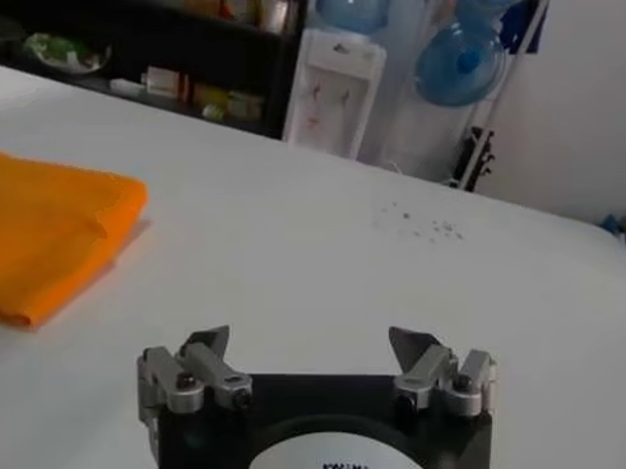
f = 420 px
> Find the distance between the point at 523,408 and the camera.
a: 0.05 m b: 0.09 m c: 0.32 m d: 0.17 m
c
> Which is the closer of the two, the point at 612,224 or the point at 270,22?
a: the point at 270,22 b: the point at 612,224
a
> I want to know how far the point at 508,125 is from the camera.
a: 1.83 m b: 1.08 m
a
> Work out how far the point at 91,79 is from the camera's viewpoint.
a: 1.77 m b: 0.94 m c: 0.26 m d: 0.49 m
a
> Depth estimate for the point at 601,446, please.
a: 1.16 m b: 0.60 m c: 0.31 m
c
